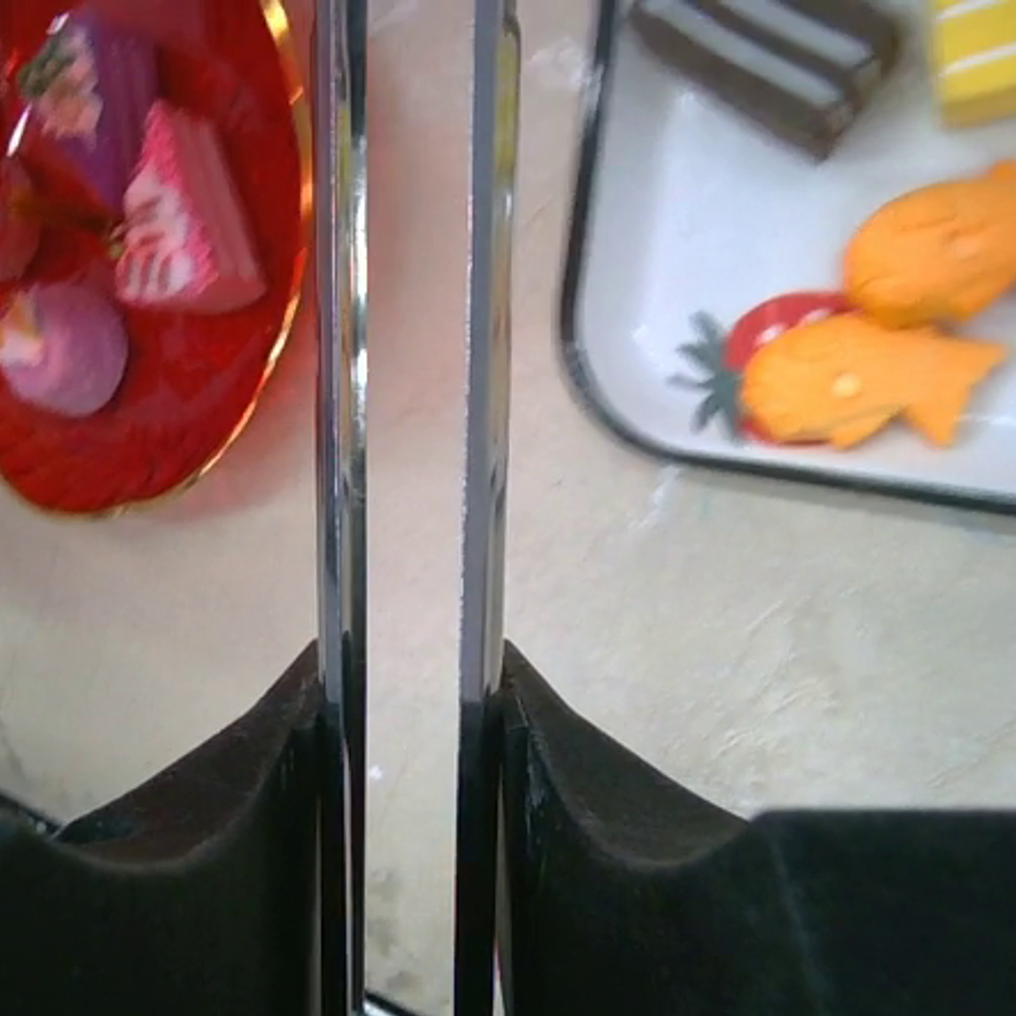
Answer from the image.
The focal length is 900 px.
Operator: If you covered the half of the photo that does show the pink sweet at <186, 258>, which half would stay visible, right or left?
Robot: right
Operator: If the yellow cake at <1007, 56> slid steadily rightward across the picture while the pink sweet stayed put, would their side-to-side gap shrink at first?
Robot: no
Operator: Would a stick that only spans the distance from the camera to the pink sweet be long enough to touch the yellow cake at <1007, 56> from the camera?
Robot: yes
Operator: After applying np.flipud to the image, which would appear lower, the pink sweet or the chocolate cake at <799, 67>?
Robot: the chocolate cake
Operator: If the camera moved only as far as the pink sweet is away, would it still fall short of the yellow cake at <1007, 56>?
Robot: no
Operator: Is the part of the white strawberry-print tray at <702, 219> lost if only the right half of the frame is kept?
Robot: no
